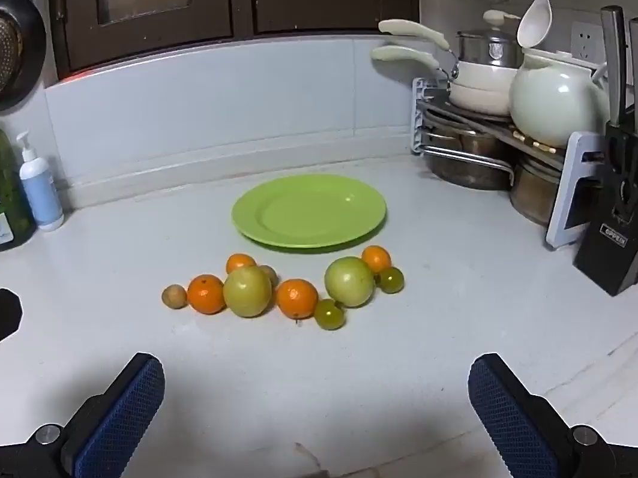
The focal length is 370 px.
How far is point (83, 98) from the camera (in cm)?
53.6
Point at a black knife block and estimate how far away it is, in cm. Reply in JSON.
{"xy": [626, 240], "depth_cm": 32.7}
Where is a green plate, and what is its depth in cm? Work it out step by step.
Location: (303, 210)
Edges: (231, 215), (385, 207)
Span in the image = √((385 - 231)² + (215 - 207)²) = 154 px
Actual span ≈ 22.1 cm
Depth = focal length × actual span / span in the image = 370 × 22.1 / 154 = 53.1 cm
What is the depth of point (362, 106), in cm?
70.3
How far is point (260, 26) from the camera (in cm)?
62.3
